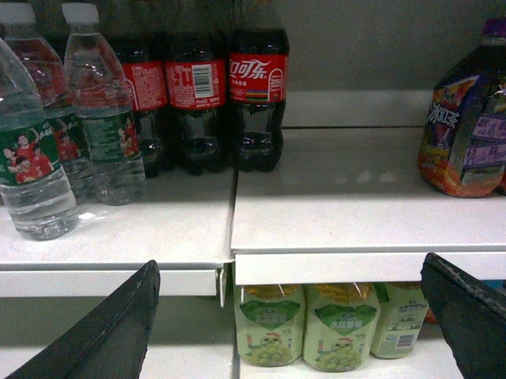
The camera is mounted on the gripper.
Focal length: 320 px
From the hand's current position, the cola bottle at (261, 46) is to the left.
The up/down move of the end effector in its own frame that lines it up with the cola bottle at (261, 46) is 3.3 cm up.
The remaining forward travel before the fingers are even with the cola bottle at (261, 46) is 35.7 cm.
